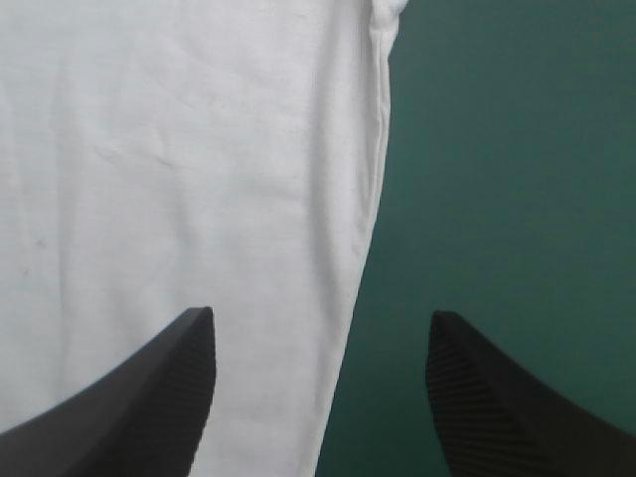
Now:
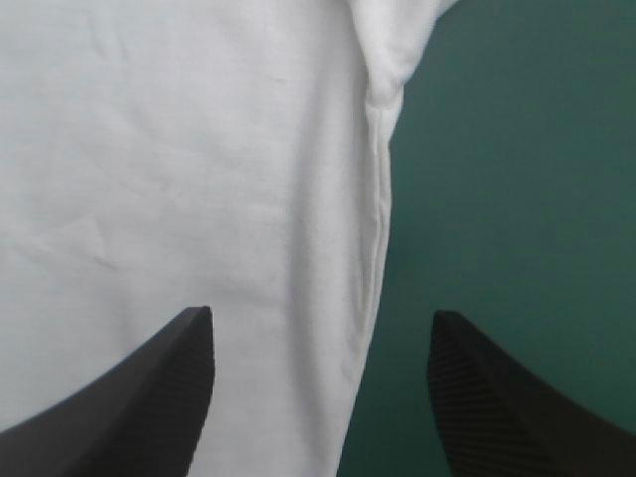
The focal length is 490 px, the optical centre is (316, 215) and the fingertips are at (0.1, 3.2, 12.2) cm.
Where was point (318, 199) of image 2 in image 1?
[333, 107]
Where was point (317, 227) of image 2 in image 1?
[332, 129]
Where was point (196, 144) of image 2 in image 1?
[236, 67]
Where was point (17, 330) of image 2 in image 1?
[94, 216]
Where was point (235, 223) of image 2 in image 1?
[266, 130]
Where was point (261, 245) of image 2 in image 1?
[287, 149]
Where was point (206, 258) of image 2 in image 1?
[243, 159]
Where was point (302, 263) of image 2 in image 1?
[320, 161]
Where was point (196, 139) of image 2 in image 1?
[236, 63]
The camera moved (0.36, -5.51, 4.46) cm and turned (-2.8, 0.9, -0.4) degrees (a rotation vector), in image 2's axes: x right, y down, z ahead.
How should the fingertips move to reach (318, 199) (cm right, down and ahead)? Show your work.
Match in image 1: (333, 107)
Lens distortion: small
Corrected for the turn = (333, 107) rotated by (2.8, -0.9, 0.4) degrees = (326, 82)
Disparity in y = 82 − 199 = -117 px
Pixels from centre = 82 − 215 = -133 px
Depth = (focal length × move down − pixels from centre × move ahead) ÷ disparity = (490 × (-5.51) − (-133) × 4.46) ÷ (-117) = (-2699.9 − (-593.18)) ÷ (-117) = -2106.72 ÷ (-117) = 18.0 cm
Right of the camera = (x − centre x) × depth ÷ focal length = (318 − 316) × 18.0 ÷ 490 = 0.1 cm
Down from the camera = (y − centre y) × depth ÷ focal length = (199 − 215) × 18.0 ÷ 490 = -0.6 cm
From the fingertips = (right, down, depth) − fingertips = (0.1, -0.6, 18.0) − (0.1, 3.2, 12.2) = (0.0, -3.8, 5.8) cm
Is that point where the fingertips would close? no
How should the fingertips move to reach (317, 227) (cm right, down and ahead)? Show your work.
Match in image 1: (332, 129)
Lens distortion: small
Corrected for the turn = (332, 129) rotated by (2.8, -0.9, 0.4) degrees = (325, 104)
Disparity in y = 104 − 227 = -123 px
Pixels from centre = 104 − 215 = -111 px
Depth = (focal length × move down − pixels from centre × move ahead) ÷ disparity = (490 × (-5.51) − (-111) × 4.46) ÷ (-123) = (-2699.9 − (-495.06)) ÷ (-123) = -2204.84 ÷ (-123) = 17.9 cm
Right of the camera = (x − centre x) × depth ÷ focal length = (317 − 316) × 17.9 ÷ 490 = 0.0 cm
Down from the camera = (y − centre y) × depth ÷ focal length = (227 − 215) × 17.9 ÷ 490 = 0.4 cm
From the fingertips = (right, down, depth) − fingertips = (0.0, 0.4, 17.9) − (0.1, 3.2, 12.2) = (-0.1, -2.8, 5.7) cm
Is that point where the fingertips would close? no
